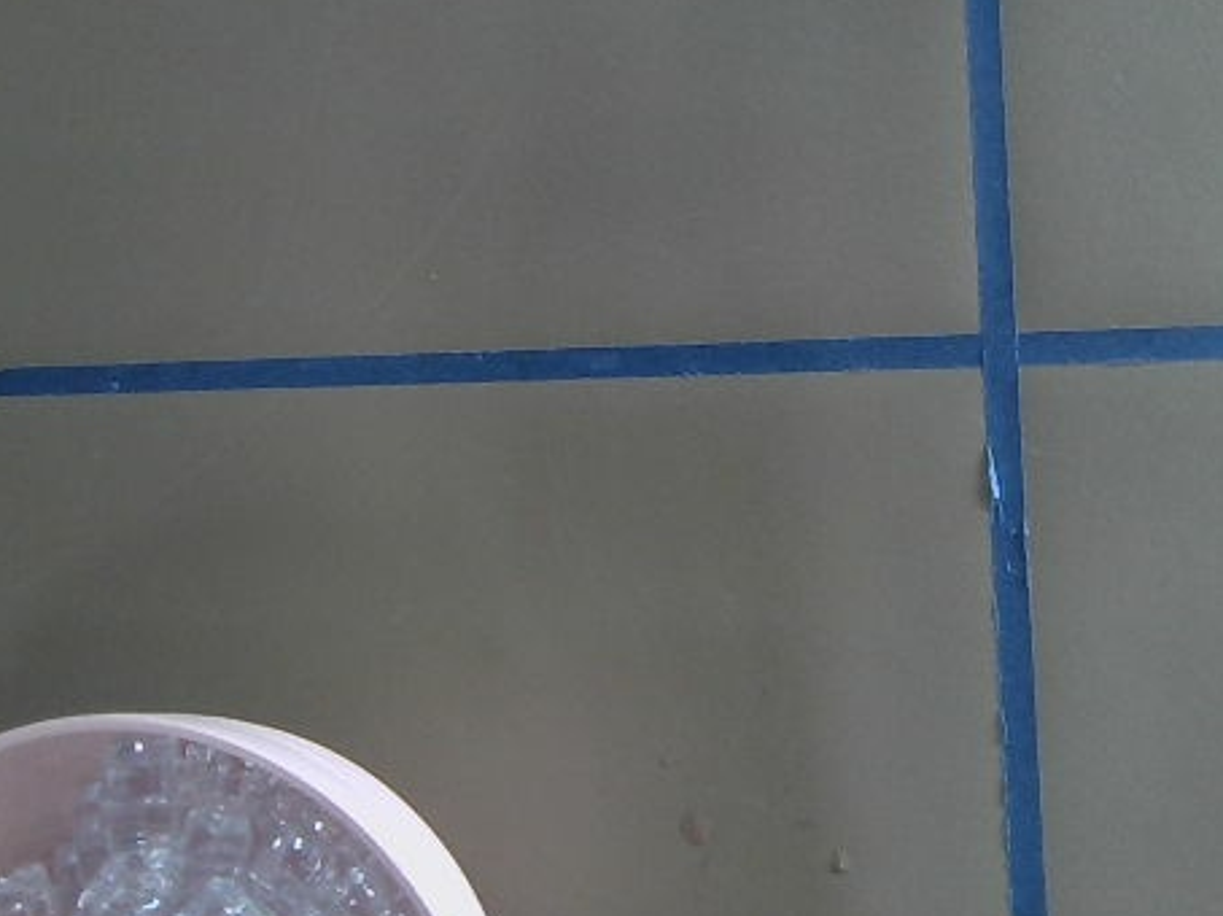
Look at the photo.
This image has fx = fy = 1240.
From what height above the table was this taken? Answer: It's 38.9 centimetres up.
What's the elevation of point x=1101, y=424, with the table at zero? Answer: It's 0.0 centimetres up.
